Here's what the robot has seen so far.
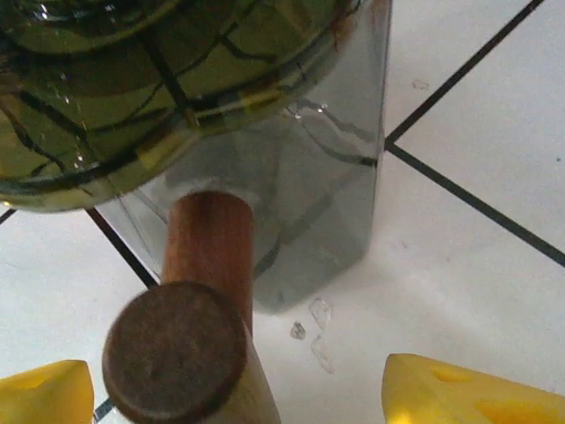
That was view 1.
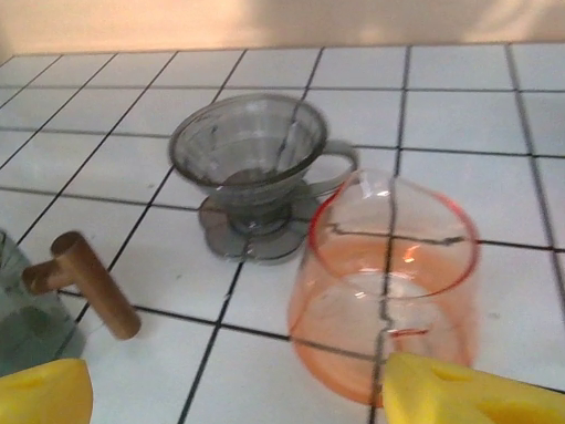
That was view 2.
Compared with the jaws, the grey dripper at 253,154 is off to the right.
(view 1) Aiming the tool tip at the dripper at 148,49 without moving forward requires 0.01 m left and 0.07 m up.
